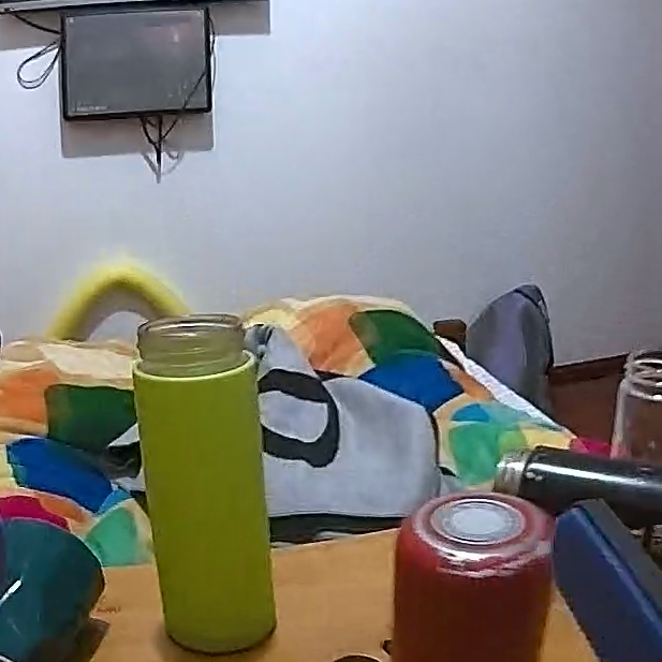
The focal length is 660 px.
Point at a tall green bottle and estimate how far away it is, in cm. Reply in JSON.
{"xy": [204, 484], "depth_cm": 31.2}
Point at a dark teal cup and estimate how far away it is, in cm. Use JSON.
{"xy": [34, 619], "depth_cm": 28.5}
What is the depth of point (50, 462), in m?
0.767
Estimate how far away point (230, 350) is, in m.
0.313
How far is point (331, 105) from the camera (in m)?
1.833
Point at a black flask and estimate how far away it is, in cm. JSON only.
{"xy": [647, 506], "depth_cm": 36.0}
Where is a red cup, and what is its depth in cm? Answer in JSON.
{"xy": [470, 637], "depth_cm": 19.9}
